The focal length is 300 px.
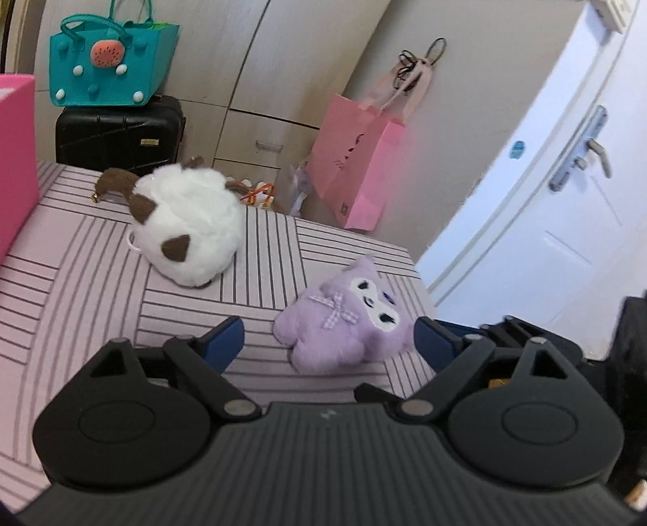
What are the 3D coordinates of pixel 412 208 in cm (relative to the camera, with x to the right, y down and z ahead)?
(17.7, -8.4, 60.3)

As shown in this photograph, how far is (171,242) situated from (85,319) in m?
0.080

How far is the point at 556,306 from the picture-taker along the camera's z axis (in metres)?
0.923

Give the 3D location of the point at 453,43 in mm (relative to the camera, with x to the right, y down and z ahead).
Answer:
(288, -470, 523)

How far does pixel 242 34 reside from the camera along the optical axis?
68.0cm

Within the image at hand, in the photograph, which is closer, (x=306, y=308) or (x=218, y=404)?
(x=218, y=404)

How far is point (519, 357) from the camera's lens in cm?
7.7

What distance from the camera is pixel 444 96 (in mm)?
546

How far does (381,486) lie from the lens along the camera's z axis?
0.038 m

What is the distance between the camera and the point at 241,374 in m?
0.171

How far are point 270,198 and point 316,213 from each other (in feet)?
0.759

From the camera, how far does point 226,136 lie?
913 millimetres

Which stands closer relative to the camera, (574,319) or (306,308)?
(306,308)

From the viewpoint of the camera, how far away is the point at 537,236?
583 millimetres

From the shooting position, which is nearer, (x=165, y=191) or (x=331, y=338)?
(x=165, y=191)

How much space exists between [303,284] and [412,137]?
1.671 feet

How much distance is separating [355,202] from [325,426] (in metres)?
0.617
